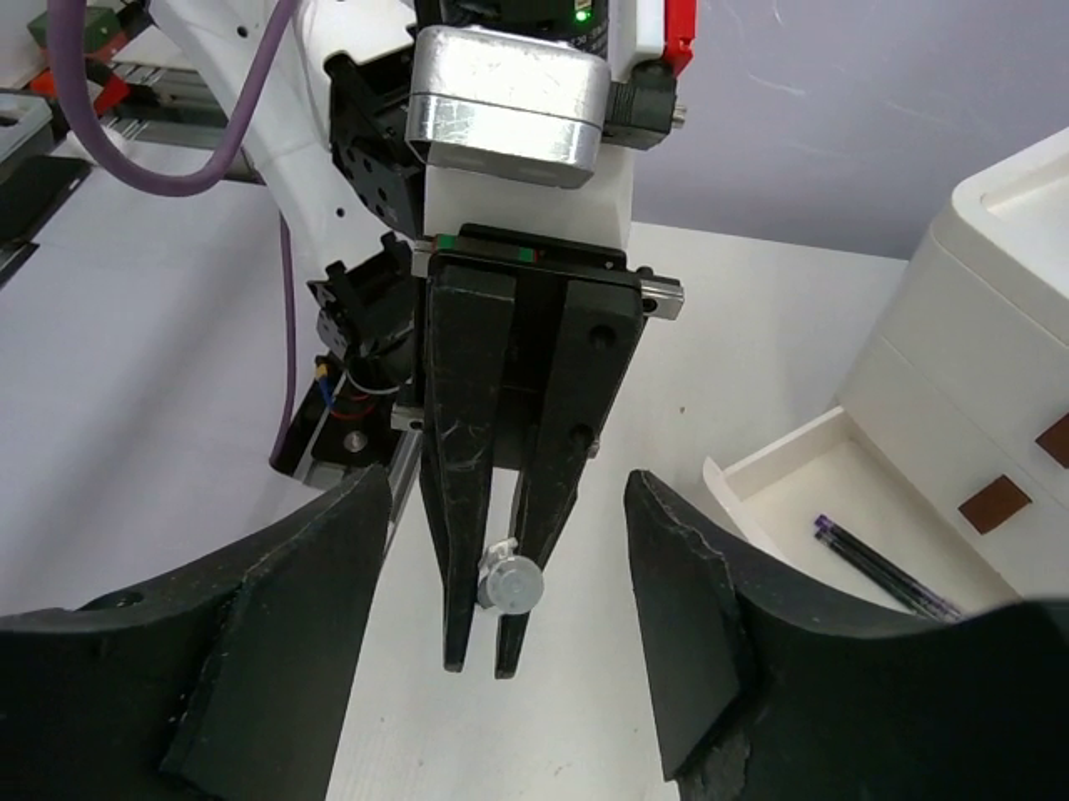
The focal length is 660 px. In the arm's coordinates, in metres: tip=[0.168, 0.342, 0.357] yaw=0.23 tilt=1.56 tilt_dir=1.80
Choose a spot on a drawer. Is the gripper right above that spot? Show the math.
Drawer: pixel (911, 421)
Going straight down, the gripper lands at: (508, 570)
Gap right in the image ≈ 0.256 m
Gap up in the image ≈ 0.178 m
Image right, in the arm's axes = (cos(yaw), sin(yaw)) = (cos(0.23), sin(0.23)) = (0.974, 0.228)
Image up, in the arm's axes = (-sin(yaw), cos(yaw)) = (-0.228, 0.974)
Move = gap right × image right + gap up × image up = 0.256 × (0.974, 0.228) + 0.178 × (-0.228, 0.974) = (0.209, 0.232) m
Goal = tip + move = (0.168, 0.342) + (0.209, 0.232) = (0.377, 0.574) m
Distance to move = √(0.209² + 0.232²) = 0.312 m
Lined up (within 0.02 m)? 0.312 ≥ 0.02, so no
